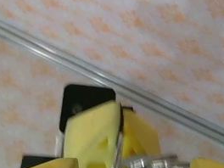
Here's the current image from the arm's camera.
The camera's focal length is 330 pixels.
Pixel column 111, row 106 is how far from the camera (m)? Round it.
0.17 m
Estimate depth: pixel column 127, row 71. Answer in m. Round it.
0.83 m
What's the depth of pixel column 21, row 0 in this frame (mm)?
749 mm
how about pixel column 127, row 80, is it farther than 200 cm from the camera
no
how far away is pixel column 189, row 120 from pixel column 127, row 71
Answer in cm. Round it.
21 cm
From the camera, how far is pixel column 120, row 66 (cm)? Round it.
82 cm
